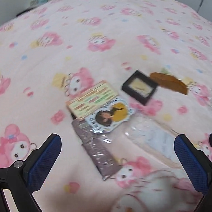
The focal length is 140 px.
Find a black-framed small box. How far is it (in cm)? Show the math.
Pixel: (139, 86)
Edge pixels: (128, 78), (152, 95)
Size in the image = √((152 − 128)² + (95 − 78)²) = 29 px
Actual size ≈ 7.4 cm
Depth = focal length × actual size ÷ size in the image = 140 × 7.4 ÷ 29 = 35.7 cm
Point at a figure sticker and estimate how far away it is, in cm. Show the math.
Pixel: (110, 115)
Edge pixels: (104, 105), (117, 126)
Size in the image = √((117 − 104)² + (126 − 105)²) = 25 px
Actual size ≈ 5.3 cm
Depth = focal length × actual size ÷ size in the image = 140 × 5.3 ÷ 25 = 29.7 cm
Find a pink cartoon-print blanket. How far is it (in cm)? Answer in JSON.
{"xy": [72, 38], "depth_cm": 40.8}
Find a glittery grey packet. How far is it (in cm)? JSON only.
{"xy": [99, 151], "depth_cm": 24.5}
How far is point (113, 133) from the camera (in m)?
0.271
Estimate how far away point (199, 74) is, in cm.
42.6
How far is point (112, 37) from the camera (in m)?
0.422
